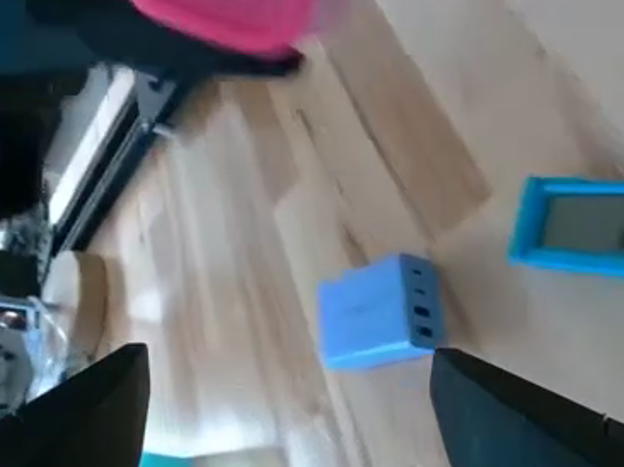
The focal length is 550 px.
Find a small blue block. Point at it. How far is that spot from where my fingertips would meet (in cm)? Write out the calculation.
Where the fingertips would meet: at (298, 379), depth ≈ 11.0 cm
Small blue block: at (382, 322), depth ≈ 25.5 cm
Ahead = object depth - fingertip depth = 25.5 - 11.0 = 14.5 cm
Right of the fingertips ≈ 5.2 cm
Down from the fingertips ≈ -0.1 cm
Total distance = √(ahead² + right² + down²) = √(14.5² + 5.2² + (-0.1)²) = 15.4 cm
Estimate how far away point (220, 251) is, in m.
0.434
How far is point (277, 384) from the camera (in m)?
0.353
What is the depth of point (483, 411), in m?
0.086
